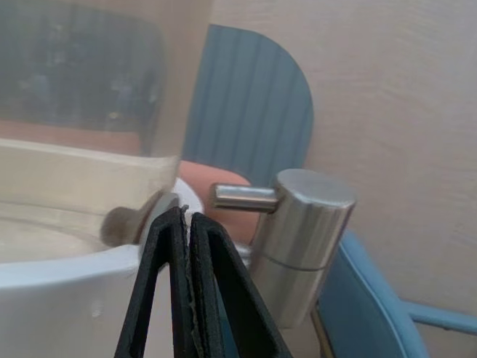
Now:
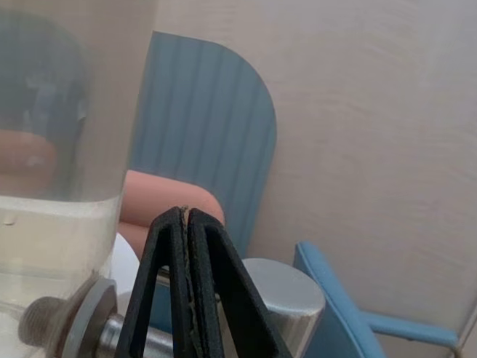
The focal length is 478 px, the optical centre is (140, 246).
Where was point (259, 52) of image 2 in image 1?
[298, 40]
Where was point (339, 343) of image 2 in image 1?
[372, 320]
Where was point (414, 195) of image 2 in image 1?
[453, 182]
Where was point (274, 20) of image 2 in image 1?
[313, 8]
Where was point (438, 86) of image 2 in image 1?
out of view
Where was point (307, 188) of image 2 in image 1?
[344, 175]
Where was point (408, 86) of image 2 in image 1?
[449, 72]
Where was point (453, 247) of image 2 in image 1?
out of view
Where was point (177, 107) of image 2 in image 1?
[215, 94]
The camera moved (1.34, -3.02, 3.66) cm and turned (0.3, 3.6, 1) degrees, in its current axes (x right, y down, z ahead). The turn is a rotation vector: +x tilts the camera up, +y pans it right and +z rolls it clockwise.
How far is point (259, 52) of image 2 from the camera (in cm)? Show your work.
Same point in image 1: (298, 40)
Lens distortion: small
Corrected for the turn = (298, 40) rotated by (-0.3, -3.6, -1) degrees = (262, 44)
Shift in y = 44 − 52 = -8 px, too small to triangulate
Estimated depth ≈ 91.0 cm
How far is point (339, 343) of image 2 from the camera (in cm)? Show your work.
Same point in image 1: (372, 320)
Lens distortion: small
Corrected for the turn = (372, 320) rotated by (-0.3, -3.6, -1) degrees = (337, 317)
Shift in y = 317 − 343 = -26 px
Pixels from centre = 317 − 246 = 71 px
Depth = (focal length × move down − pixels from centre × move ahead) ÷ shift = (478 × (-3.02) − 71 × 3.66) ÷ (-26) = (-1443.56 − 259.86) ÷ (-26) = -1703.42 ÷ (-26) = 65.5 cm
